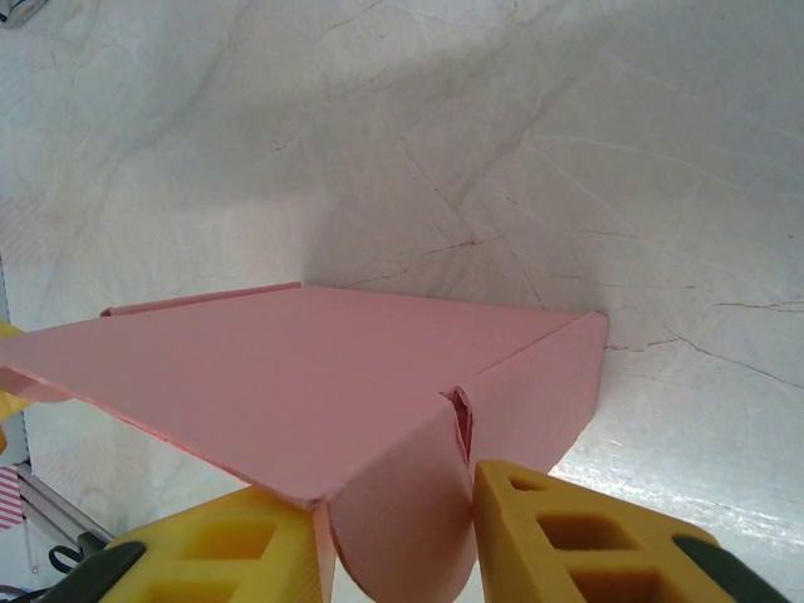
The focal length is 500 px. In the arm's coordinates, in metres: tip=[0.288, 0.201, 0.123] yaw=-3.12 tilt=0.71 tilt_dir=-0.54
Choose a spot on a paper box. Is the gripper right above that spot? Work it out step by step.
Paper box: at (356, 402)
Spot straight below the gripper: (580, 370)
Offset right in the image: about -0.010 m
Offset up in the image: about 0.015 m, ignoring height (the point only appears below the landing spot because of the viewpoint)
Image right, in the arm's axes = (cos(yaw), sin(yaw)) = (cos(-3.12), sin(-3.12)) = (-1.000, -0.022)
Image up, in the arm's axes = (-sin(yaw), cos(yaw)) = (0.022, -1.000)
Move = offset right * image right + offset up * image up = -0.010 * (-1.000, -0.022) + 0.015 * (0.022, -1.000) = (0.010, -0.015) m
Target = tip + move = (0.288, 0.201) + (0.010, -0.015) = (0.298, 0.186) m
Length of the move = sqrt(0.010^2 + (-0.015)^2) = 0.018 m
Lined up (within 0.02 m)? 0.018 < 0.02, so yes
